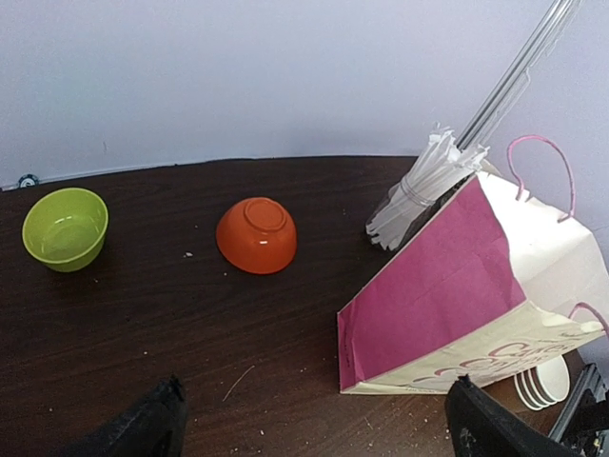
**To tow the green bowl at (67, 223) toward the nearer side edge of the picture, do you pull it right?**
No.

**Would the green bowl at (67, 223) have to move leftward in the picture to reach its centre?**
No.

